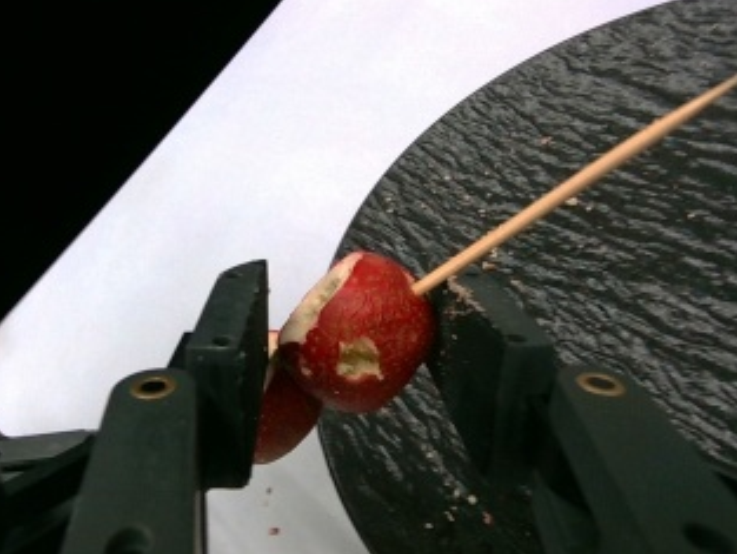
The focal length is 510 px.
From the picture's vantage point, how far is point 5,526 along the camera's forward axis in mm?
54

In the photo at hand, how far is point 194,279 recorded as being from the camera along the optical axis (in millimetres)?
288

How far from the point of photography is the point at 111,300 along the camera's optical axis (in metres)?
0.326

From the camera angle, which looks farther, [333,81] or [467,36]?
[333,81]

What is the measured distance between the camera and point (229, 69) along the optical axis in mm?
454

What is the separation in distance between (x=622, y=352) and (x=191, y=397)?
0.119 meters

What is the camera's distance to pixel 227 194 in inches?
12.69

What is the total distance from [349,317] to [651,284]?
0.328 feet

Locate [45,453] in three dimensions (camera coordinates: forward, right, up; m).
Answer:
(0.146, -0.099, -0.054)

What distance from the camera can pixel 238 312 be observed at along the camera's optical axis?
83mm

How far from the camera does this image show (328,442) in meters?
0.155

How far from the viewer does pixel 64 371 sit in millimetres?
308

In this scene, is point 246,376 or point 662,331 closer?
point 246,376

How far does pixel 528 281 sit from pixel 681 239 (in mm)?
42

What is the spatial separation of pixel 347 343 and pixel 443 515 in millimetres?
69

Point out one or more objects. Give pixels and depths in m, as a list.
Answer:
- top fruit [359,333]: 0.089 m

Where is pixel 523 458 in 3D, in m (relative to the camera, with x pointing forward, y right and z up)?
(0.078, 0.022, -0.027)

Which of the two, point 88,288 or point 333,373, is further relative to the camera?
point 88,288
